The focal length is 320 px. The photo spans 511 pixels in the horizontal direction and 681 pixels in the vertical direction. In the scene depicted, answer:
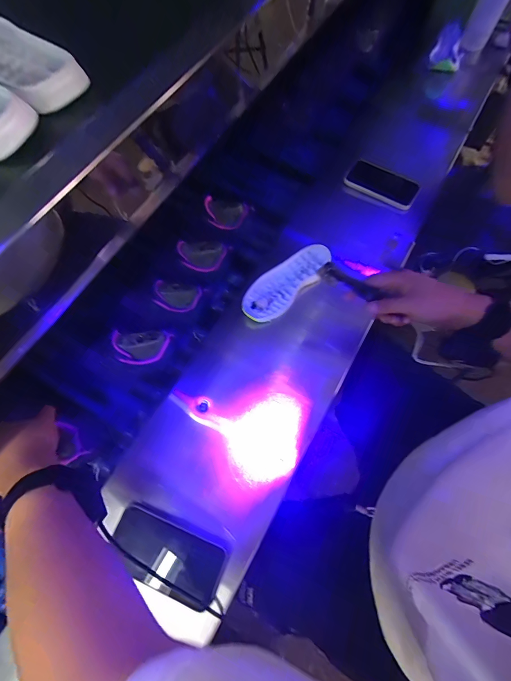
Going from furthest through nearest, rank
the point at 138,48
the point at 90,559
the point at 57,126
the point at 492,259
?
the point at 138,48 > the point at 492,259 > the point at 57,126 > the point at 90,559

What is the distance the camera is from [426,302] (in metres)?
0.430

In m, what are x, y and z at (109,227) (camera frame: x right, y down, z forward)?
(-0.410, -0.316, 0.883)

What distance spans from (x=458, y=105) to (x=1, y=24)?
92.0 centimetres

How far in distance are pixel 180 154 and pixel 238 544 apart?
3.460 feet

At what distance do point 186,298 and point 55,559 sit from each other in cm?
41.2

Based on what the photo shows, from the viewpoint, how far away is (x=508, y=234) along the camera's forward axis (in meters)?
0.611

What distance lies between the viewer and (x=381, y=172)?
69.8 cm

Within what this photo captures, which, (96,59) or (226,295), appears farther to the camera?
(96,59)

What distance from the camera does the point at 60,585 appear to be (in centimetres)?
24.9

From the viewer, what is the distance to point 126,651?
0.724 feet

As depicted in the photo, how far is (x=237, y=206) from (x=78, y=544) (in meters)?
0.583

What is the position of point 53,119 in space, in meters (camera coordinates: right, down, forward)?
(-0.199, -0.218, 0.311)

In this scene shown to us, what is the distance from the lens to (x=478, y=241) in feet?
2.121

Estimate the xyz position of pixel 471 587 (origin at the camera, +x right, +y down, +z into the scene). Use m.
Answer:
(0.154, 0.176, 0.225)

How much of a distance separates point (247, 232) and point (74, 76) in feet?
1.277

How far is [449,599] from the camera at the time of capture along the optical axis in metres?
0.218

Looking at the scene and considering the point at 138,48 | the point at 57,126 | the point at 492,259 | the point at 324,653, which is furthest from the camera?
the point at 138,48

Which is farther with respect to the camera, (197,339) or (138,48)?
(138,48)

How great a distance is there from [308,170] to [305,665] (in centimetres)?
101.2

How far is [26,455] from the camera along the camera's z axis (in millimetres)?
350

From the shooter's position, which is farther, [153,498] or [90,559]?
[153,498]

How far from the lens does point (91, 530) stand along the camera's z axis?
0.309 m
